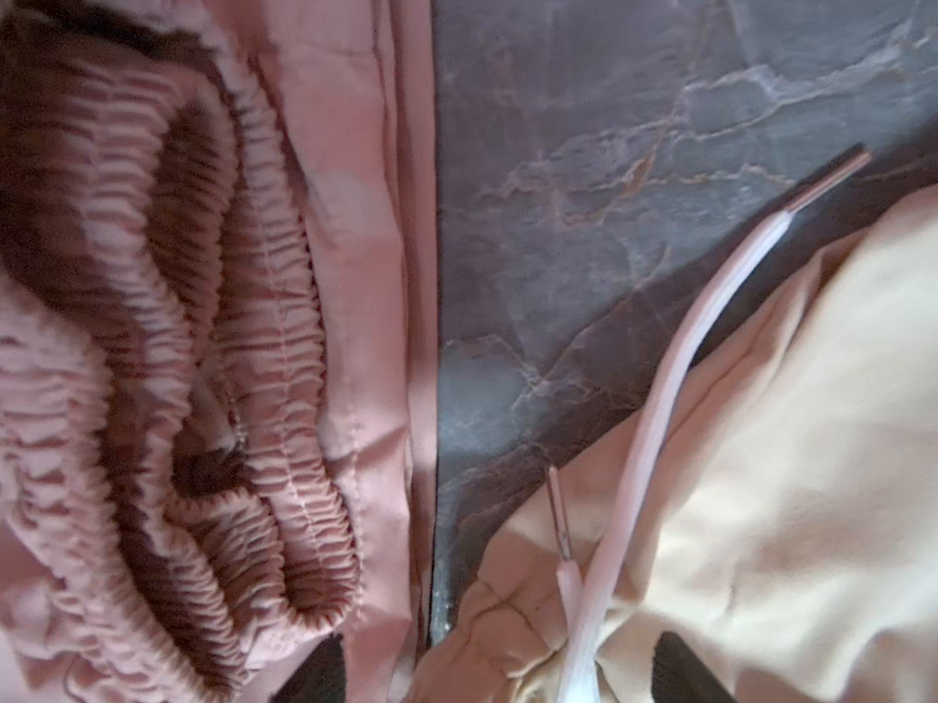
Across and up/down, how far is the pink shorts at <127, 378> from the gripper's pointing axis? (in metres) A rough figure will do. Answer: 0.07 metres to the left and 0.05 metres up
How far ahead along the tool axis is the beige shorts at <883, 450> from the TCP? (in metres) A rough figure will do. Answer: Around 0.03 metres
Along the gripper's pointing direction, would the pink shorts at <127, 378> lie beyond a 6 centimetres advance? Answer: No
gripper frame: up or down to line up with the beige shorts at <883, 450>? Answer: Up
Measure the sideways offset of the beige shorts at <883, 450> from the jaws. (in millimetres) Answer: 93 millimetres to the right
